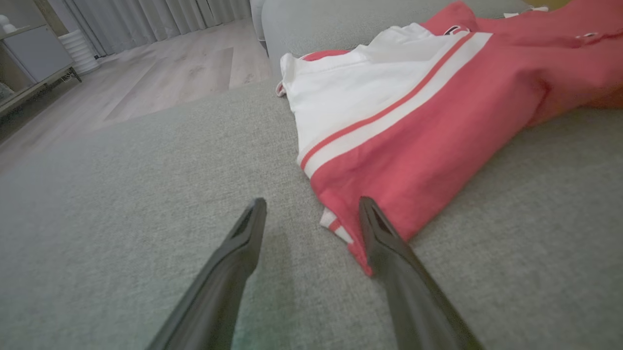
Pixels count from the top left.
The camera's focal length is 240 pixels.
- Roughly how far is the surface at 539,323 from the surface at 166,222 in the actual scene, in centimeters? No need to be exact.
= 15
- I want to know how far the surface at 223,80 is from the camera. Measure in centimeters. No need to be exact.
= 138
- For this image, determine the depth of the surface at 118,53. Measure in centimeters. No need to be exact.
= 275
